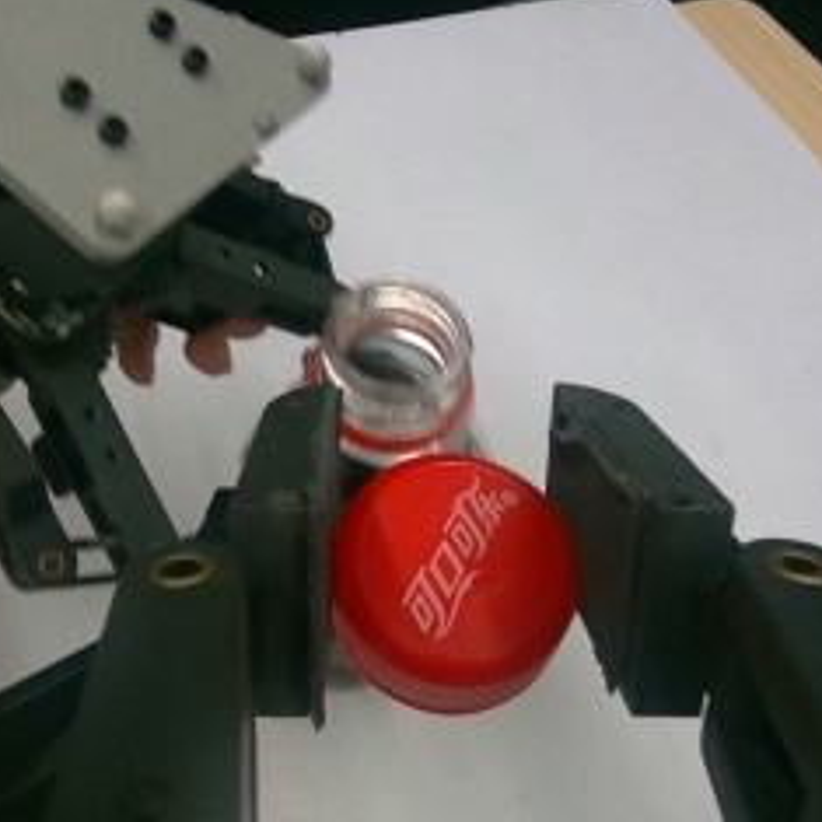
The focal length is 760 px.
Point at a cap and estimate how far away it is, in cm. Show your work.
Pixel: (452, 582)
Edge pixels: (456, 452), (456, 711)
Size in pixels = 711 - 452 = 259 px
Real size ~ 2.9 cm
Depth = focal length * real size / size in pixels = 760 * 2.9 / 259 = 8.5 cm
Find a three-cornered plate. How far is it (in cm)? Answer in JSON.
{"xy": [54, 85], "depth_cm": 11.0}
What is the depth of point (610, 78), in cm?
48.2
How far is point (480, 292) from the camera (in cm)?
38.3
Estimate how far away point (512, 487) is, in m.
0.089
